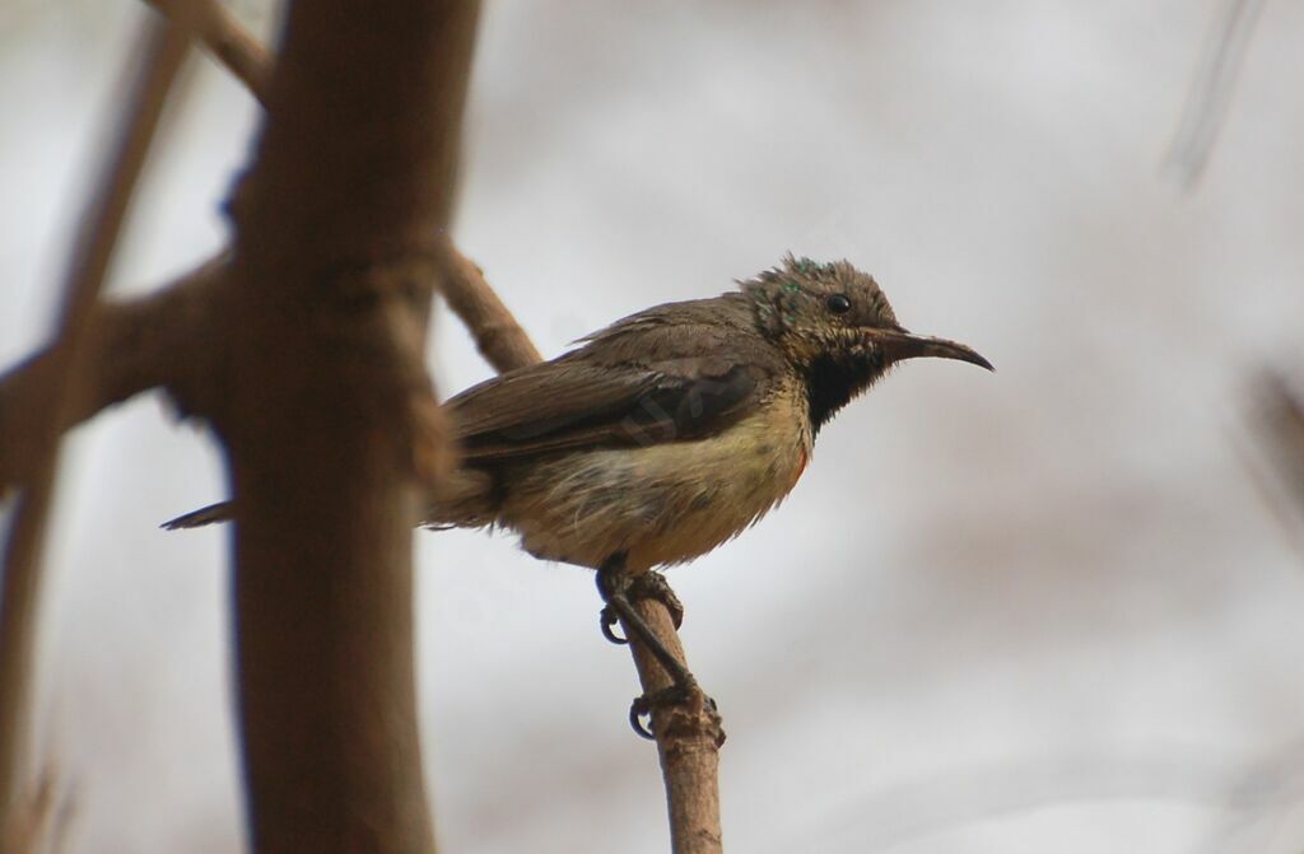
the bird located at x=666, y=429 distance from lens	11.0 inches
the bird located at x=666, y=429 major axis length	3.9 inches
